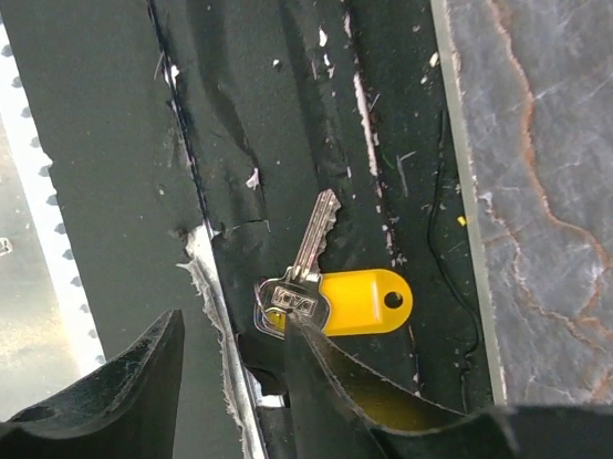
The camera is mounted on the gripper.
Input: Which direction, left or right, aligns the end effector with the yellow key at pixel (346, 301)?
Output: For the yellow key at pixel (346, 301), it's right.
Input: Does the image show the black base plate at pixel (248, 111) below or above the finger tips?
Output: In the image, the black base plate at pixel (248, 111) is above the finger tips.
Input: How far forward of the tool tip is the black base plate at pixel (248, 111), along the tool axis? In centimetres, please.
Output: Approximately 5.8 centimetres.
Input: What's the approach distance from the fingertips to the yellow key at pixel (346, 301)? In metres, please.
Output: 0.012 metres from the fingertips.
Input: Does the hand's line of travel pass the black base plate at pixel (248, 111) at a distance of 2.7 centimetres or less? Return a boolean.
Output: false
